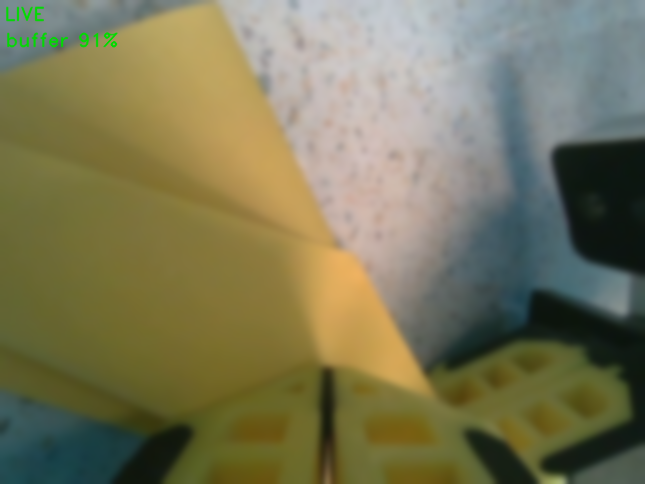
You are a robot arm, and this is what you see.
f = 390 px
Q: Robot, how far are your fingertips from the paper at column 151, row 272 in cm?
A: 5 centimeters.
